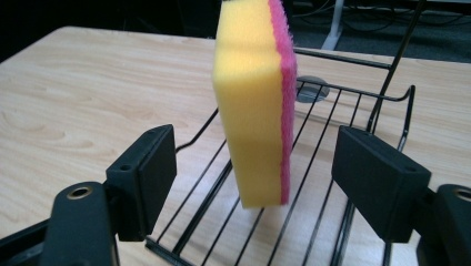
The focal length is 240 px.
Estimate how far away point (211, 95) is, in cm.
30.0
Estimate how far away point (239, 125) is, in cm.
9.9
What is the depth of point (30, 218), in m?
0.224
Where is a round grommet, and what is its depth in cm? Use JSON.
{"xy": [310, 92], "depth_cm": 27.7}
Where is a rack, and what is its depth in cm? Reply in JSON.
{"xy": [353, 61], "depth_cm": 22.4}
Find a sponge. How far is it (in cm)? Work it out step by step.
Pixel: (256, 104)
Opposite edges: (218, 104), (293, 104)
Size in pixels = 293 - 218 = 75 px
Real size ≈ 2.9 cm
Depth = focal length · real size / size in pixels = 240 · 2.9 / 75 = 9.3 cm
